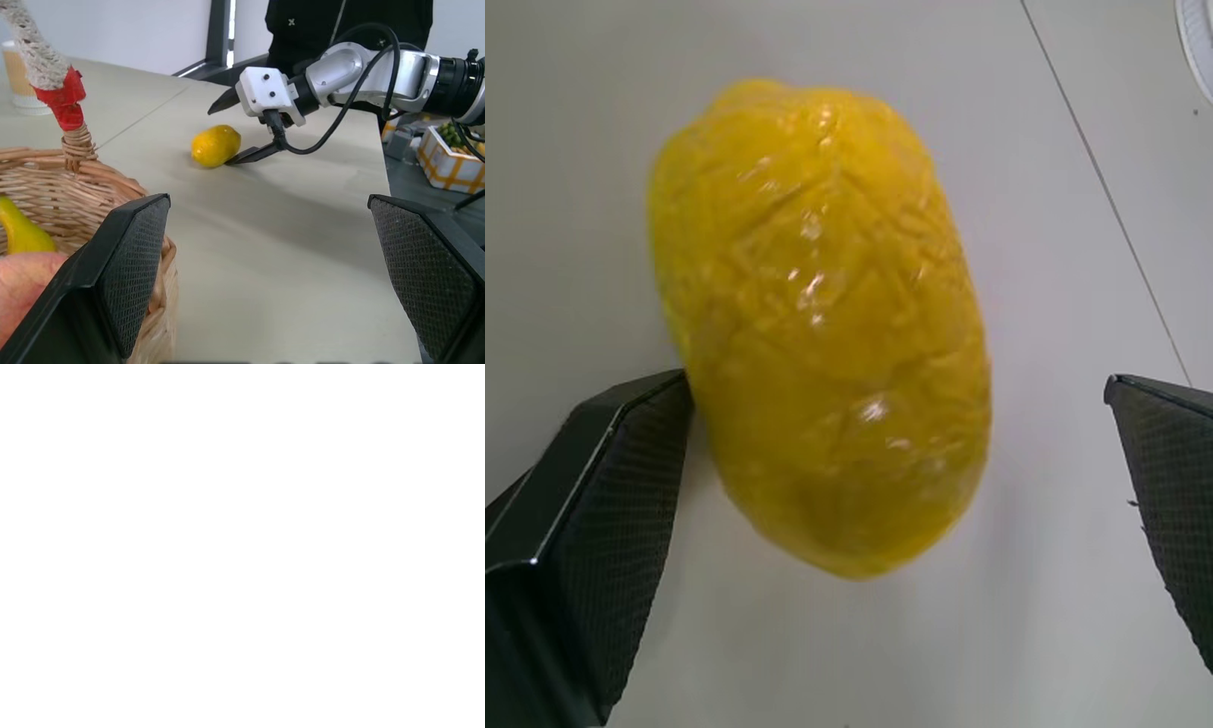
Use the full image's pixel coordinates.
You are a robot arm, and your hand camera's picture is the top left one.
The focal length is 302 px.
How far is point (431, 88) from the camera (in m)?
0.298
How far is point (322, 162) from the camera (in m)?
0.421
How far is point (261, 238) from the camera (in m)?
0.291
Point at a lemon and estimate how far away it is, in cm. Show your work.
Pixel: (216, 146)
Edges: (192, 158), (239, 134)
Size in pixels = √((239 - 192)² + (158 - 134)²) = 53 px
Physical size ≈ 6.9 cm
Depth = focal length × physical size / size in pixels = 302 × 6.9 / 53 = 39.3 cm
